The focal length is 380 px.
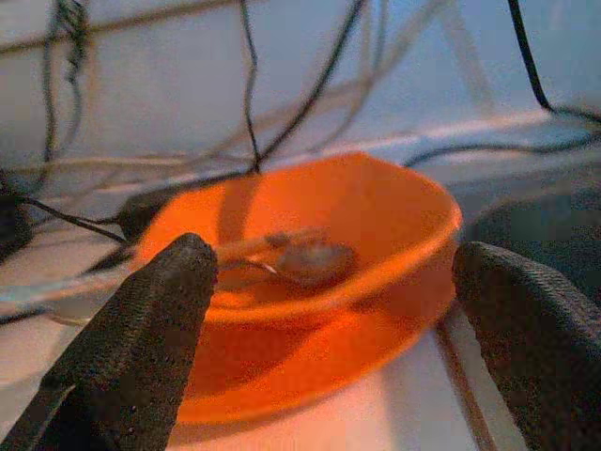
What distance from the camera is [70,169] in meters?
0.441

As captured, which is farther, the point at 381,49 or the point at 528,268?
the point at 381,49

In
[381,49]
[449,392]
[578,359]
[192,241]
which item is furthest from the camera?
[381,49]

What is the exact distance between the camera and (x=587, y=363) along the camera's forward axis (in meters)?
0.060

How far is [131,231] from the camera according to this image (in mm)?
401

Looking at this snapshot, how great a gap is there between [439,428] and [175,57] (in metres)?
0.382

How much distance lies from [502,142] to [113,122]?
1.379 ft

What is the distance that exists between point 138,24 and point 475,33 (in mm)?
321

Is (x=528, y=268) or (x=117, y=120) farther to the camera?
(x=117, y=120)

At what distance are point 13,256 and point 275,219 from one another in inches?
13.03

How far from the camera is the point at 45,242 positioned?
17.74 inches

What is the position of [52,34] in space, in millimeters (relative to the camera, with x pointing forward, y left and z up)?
(367, 246, 191)

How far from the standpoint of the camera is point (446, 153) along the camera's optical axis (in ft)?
1.338

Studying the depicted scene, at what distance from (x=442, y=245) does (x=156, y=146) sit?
1.172 feet

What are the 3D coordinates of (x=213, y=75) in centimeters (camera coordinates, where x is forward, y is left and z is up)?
(38.1, 9.0, 15.4)

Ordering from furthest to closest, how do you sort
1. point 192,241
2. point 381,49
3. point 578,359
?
point 381,49
point 192,241
point 578,359

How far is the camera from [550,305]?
68 mm

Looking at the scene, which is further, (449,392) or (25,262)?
(25,262)

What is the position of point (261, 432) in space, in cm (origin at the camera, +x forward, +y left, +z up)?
(17.6, 1.9, -9.5)

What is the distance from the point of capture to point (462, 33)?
13.92 inches

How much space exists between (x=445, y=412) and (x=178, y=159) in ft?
1.204

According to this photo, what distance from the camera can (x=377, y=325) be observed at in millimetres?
208

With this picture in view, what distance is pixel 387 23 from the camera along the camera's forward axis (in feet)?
1.154
